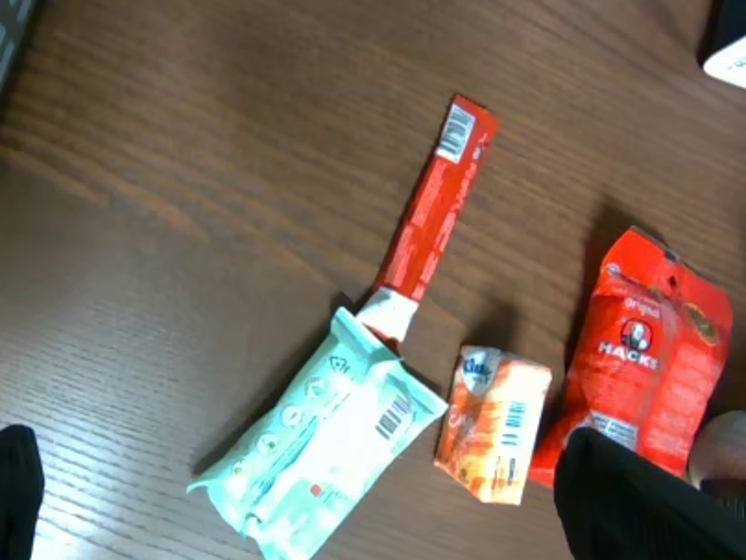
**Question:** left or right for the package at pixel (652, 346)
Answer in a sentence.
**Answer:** In the photo, the package at pixel (652, 346) is found to the right of the gripper.

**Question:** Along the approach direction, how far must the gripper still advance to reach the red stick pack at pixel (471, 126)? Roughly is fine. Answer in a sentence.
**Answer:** Along the tool axis, the red stick pack at pixel (471, 126) sits beyond the tool tip by 0.28 m.

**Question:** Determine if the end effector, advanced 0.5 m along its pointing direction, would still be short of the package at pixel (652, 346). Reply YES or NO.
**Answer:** NO

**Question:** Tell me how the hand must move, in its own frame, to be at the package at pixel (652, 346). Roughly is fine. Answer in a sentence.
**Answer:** In the end effector's frame, the offset from the fingertips to the package at pixel (652, 346) is 0.20 m right, 0.12 m down and 0.20 m forward.

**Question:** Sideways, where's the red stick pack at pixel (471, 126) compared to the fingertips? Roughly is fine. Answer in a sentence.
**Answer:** For the fingers to line up with the red stick pack at pixel (471, 126), the hand should shift 0.11 m right.

